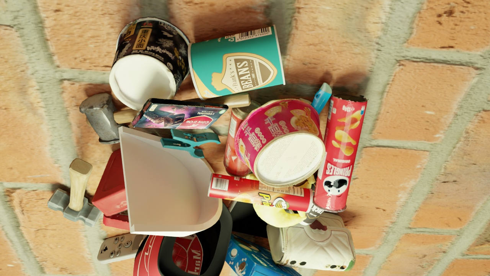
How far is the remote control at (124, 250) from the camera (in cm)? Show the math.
Edge pixels: (100, 246), (146, 236)
True size across the line of sight ≈ 12.7 cm
Size in the image = √((146 - 100)² + (246 - 236)²) = 47 px
Focal length ≈ 350 px
Distance from the camera = focal length · true size / size in the image = 350 · 12.7 / 47 = 94.6 cm
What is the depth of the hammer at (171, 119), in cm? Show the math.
Edge pixels: (79, 105), (249, 104)
True size across the line of sight ≈ 32.4 cm
Size in the image = √((249 - 79)² + (105 - 104)²) = 170 px
Distance from the camera = focal length · true size / size in the image = 350 · 32.4 / 170 = 66.7 cm
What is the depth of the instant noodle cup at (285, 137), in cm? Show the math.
Edge pixels: (234, 145), (324, 145)
True size across the line of sight ≈ 17.1 cm
Size in the image = 324 - 234 = 90 px
Distance from the camera = focal length · true size / size in the image = 350 · 17.1 / 90 = 66.5 cm
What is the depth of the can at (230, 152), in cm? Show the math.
Edge pixels: (251, 100), (239, 176)
True size across the line of sight ≈ 15.9 cm
Size in the image = √((251 - 239)² + (176 - 100)²) = 77 px
Distance from the camera = focal length · true size / size in the image = 350 · 15.9 / 77 = 72.3 cm
